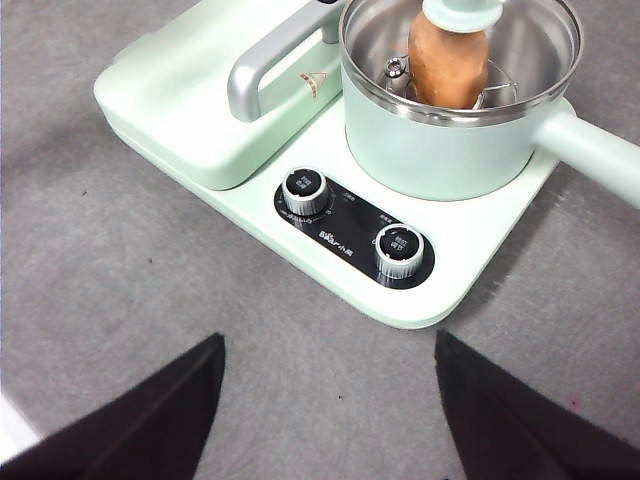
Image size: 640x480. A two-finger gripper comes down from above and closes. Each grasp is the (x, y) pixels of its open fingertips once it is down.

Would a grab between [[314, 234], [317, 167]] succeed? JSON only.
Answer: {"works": false, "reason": "blocked"}

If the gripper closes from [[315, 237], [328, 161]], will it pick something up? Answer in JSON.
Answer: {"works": false, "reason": "blocked"}

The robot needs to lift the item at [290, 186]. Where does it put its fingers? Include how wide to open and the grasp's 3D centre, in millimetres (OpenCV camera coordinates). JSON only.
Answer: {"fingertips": [[274, 179], [333, 219]], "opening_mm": 61, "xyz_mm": [-19, -31, 345]}

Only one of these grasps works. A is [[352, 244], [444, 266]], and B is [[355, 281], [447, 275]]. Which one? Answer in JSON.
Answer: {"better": "A", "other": "slips"}

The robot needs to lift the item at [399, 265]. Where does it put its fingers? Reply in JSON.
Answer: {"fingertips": [[360, 248], [435, 262]]}

